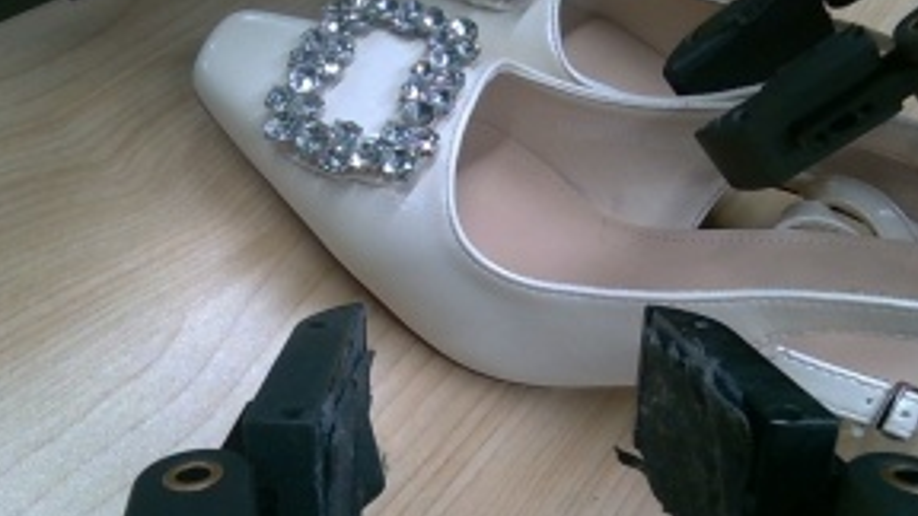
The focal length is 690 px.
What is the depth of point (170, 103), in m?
0.193
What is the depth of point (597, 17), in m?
0.239
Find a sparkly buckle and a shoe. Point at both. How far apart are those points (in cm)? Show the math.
Sparkly buckle: pixel (329, 148), depth ≈ 16.1 cm
Shoe: pixel (524, 224), depth ≈ 20.4 cm
Difference across the image ≈ 5.2 cm
Depth difference = 20.4 − 16.1 = 4.3 cm
Straight-line distance = √(difference across the image² + depth difference²) = √(5.2² + 4.3²) = 6.7 cm
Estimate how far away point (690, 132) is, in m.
0.192
